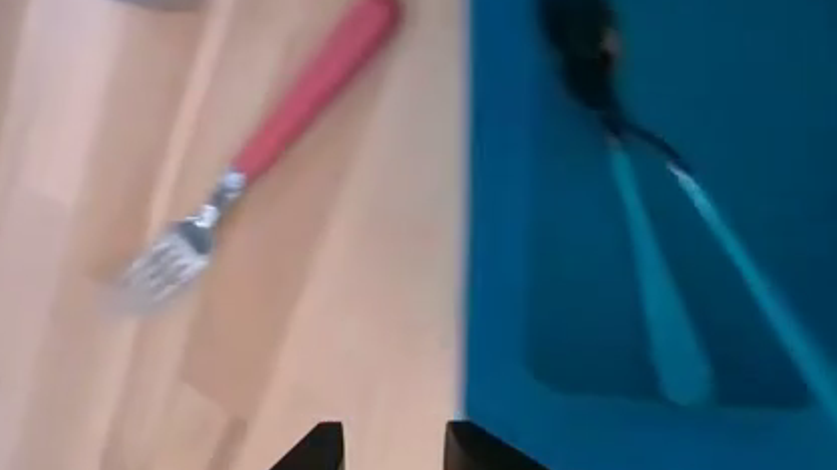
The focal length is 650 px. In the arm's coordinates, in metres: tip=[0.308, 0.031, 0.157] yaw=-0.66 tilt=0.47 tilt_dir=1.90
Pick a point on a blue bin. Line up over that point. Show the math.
Blue bin: at (791, 175)
Going straight down, the gripper lands at: (520, 345)
Error right in the picture ≈ 0.088 m
Error up in the picture ≈ 0.061 m
Picture right, in the arm's axes = (cos(yaw), sin(yaw)) = (cos(-0.66), sin(-0.66)) = (0.790, -0.613)
Picture up, in the arm's axes = (-sin(yaw), cos(yaw)) = (0.613, 0.790)
Move = error right × picture right + error up × picture up = 0.088 × (0.790, -0.613) + 0.061 × (0.613, 0.790) = (0.107, -0.006) m
Goal = tip + move = (0.308, 0.031) + (0.107, -0.006) = (0.415, 0.025) m
Distance to move = √(0.107² + (-0.006)²) = 0.107 m
Lined up before moving (within 0.02 m)? 0.107 ≥ 0.02, so no
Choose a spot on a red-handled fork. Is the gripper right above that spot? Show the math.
Red-handled fork: at (265, 147)
Going straight down, the gripper lands at: (520, 345)
Error right in the picture ≈ -0.112 m
Error up in the picture ≈ 0.085 m
Picture right, in the arm's axes = (cos(yaw), sin(yaw)) = (cos(-0.66), sin(-0.66)) = (0.790, -0.613)
Picture up, in the arm's axes = (-sin(yaw), cos(yaw)) = (0.613, 0.790)
Move = error right × picture right + error up × picture up = -0.112 × (0.790, -0.613) + 0.085 × (0.613, 0.790) = (-0.036, 0.136) m
Goal = tip + move = (0.308, 0.031) + (-0.036, 0.136) = (0.272, 0.167) m
Distance to move = √((-0.036)² + 0.136²) = 0.141 m
Lined up (within 0.02 m)? 0.141 ≥ 0.02, so no
